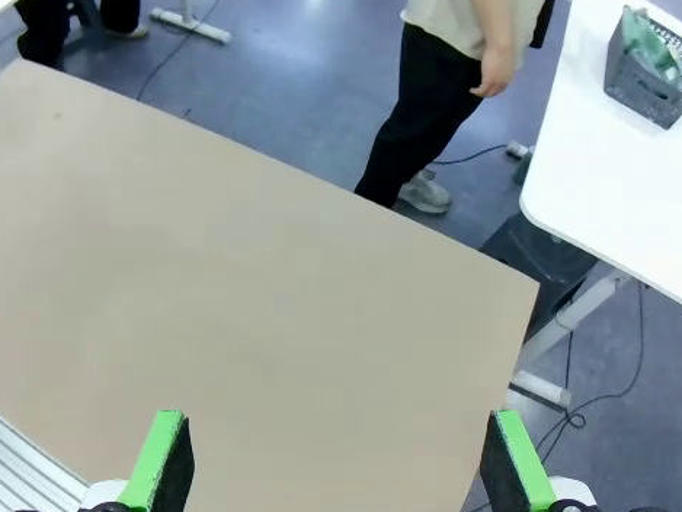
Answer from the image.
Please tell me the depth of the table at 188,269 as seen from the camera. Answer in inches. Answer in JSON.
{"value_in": 31}

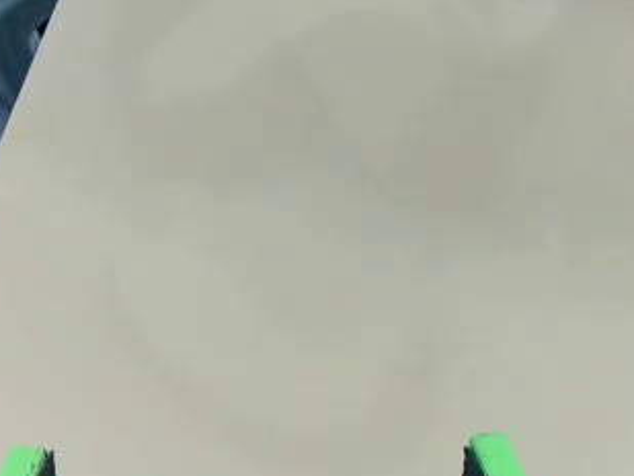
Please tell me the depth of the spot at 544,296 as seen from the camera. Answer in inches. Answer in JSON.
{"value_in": 19}

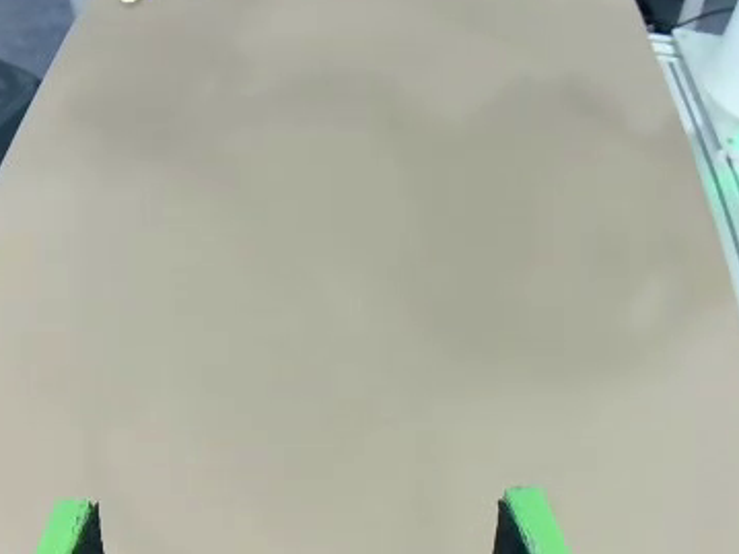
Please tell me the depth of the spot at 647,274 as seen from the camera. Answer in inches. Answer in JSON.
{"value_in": 21}

